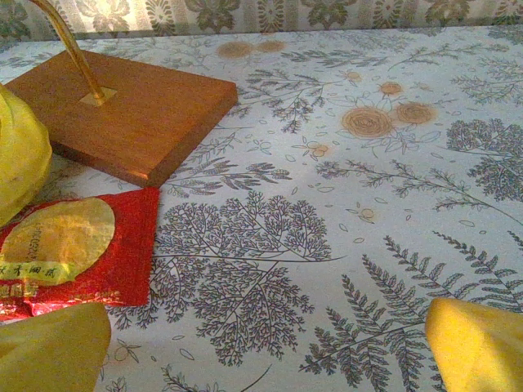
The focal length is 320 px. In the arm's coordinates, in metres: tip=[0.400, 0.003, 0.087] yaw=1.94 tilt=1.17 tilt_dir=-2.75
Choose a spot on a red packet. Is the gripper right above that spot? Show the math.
Red packet: pixel (74, 253)
Spot straight below the gripper: (277, 376)
Offset right in the picture ≈ -0.110 m
Offset up in the picture ≈ 0.060 m
Picture right, in the arm's axes = (cos(yaw), sin(yaw)) = (cos(1.94), sin(1.94)) = (-0.361, 0.933)
Picture up, in the arm's axes = (-sin(yaw), cos(yaw)) = (-0.933, -0.361)
Move = offset right × picture right + offset up × picture up = -0.110 × (-0.361, 0.933) + 0.060 × (-0.933, -0.361) = (-0.016, -0.124) m
New position = tip + move = (0.400, 0.003) + (-0.016, -0.124) = (0.384, -0.121) m
Distance to move = √((-0.016)² + (-0.124)²) = 0.125 m
Lined up (within 0.02 m)? 0.125 ≥ 0.02, so no
